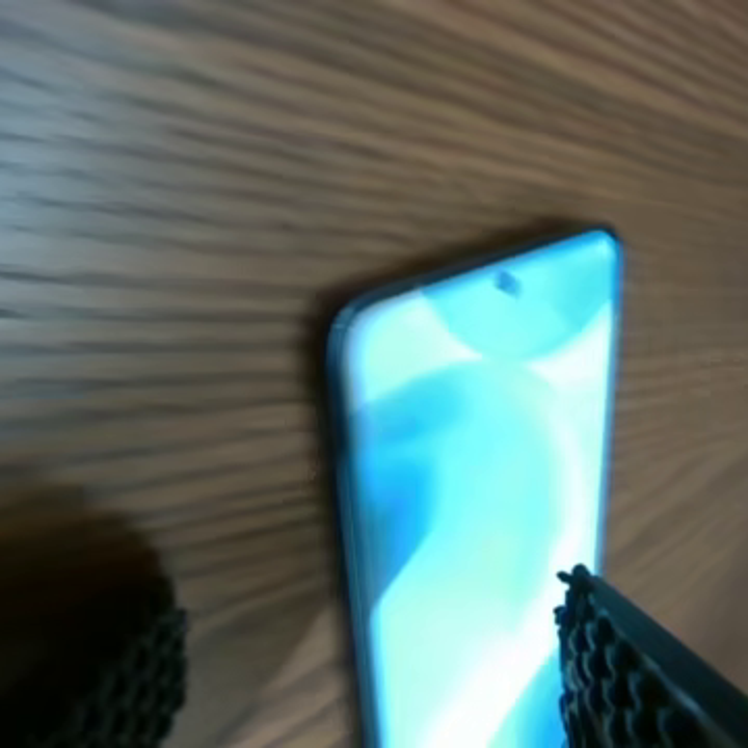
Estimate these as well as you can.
In the end effector's frame, the phone's up/down displacement from the approach line is 26 millimeters up.
In the pointing direction, the distance still to close between the jaws and the phone is 34 millimeters.
In the left-right direction, the phone is displaced from the claw by 21 millimeters right.
